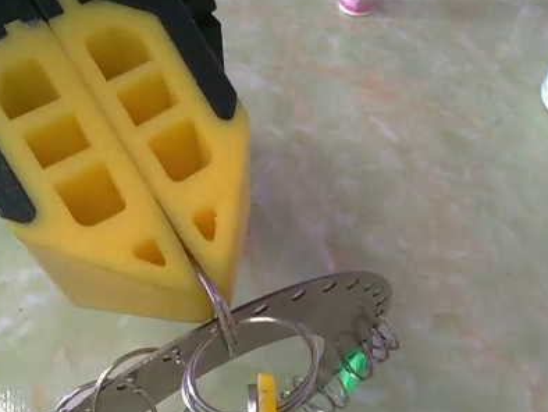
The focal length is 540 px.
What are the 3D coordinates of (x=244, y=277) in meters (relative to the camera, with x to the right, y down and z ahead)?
(-0.017, 0.041, 0.304)

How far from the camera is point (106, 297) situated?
10.6 cm

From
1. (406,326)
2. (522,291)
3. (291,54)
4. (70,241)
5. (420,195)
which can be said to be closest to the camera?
(70,241)

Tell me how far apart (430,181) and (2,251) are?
270mm

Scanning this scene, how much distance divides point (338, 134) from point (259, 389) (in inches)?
12.45

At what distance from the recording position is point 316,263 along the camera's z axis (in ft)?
1.034

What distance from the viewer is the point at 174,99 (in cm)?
10.9

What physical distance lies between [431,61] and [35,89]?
40.0cm

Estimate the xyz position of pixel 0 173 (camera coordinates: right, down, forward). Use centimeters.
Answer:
(-4.9, -0.6, 9.6)

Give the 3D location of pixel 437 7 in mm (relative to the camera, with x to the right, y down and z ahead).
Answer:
(146, -177, 506)

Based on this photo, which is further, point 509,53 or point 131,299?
point 509,53

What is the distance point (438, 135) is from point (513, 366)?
6.90 inches

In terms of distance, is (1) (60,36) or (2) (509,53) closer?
(1) (60,36)

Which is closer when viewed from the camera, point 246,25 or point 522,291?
point 522,291

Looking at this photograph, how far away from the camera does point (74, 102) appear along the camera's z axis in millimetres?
101

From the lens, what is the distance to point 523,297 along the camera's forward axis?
0.313 m

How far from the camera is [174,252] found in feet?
0.326

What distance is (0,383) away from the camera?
25.3cm

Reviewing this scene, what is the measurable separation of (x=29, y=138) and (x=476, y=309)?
0.885 feet

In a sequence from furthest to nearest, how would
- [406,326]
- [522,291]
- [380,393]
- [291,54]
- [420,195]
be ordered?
[291,54] → [420,195] → [522,291] → [406,326] → [380,393]

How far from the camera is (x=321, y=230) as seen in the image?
33.2 centimetres

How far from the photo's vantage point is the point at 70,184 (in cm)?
9.9

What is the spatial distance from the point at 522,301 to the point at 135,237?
275 millimetres
